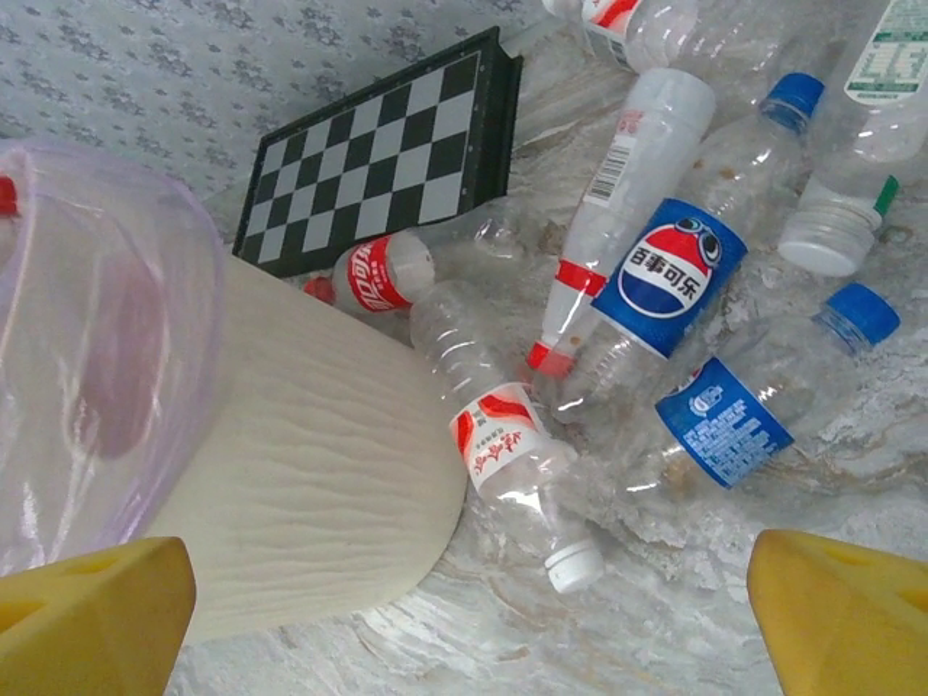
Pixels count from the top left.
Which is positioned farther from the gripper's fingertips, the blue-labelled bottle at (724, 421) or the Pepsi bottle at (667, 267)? The Pepsi bottle.
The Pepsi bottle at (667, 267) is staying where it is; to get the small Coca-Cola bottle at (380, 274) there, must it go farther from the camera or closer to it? Closer.
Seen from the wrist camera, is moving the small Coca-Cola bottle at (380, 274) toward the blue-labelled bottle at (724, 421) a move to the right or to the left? Right.
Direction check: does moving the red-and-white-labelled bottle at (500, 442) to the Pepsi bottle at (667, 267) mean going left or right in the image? Right.
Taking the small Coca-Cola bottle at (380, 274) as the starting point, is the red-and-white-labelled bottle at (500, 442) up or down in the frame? Down.
